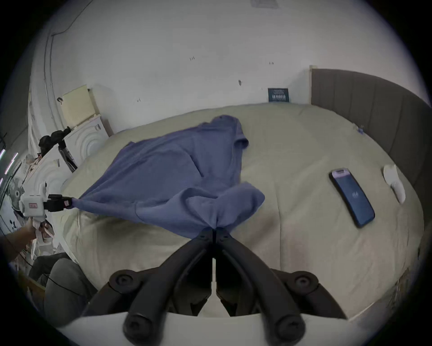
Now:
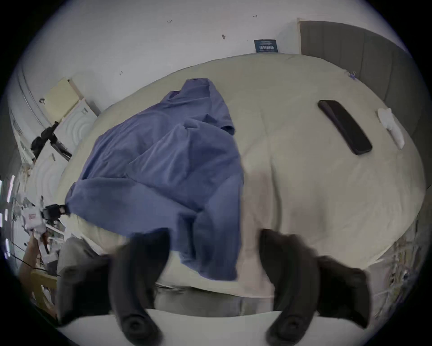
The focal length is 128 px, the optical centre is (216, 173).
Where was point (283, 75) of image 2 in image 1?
[297, 136]
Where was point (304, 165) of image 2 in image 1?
[310, 251]
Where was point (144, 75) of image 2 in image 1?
[160, 109]
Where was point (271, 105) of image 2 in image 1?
[286, 180]
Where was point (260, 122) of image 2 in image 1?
[274, 202]
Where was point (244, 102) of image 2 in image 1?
[259, 172]
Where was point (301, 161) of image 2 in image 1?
[307, 247]
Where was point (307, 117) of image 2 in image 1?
[319, 194]
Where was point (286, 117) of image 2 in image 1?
[299, 196]
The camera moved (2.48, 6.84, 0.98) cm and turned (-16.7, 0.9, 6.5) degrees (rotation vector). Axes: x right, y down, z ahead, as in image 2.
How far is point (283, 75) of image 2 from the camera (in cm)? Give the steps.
Match in image 1: (297, 136)
Lens distortion: too large to triangulate
Depth ≈ 30.1 cm
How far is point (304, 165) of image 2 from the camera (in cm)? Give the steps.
Match in image 1: (310, 251)
Lens distortion: too large to triangulate
Depth ≈ 15.1 cm
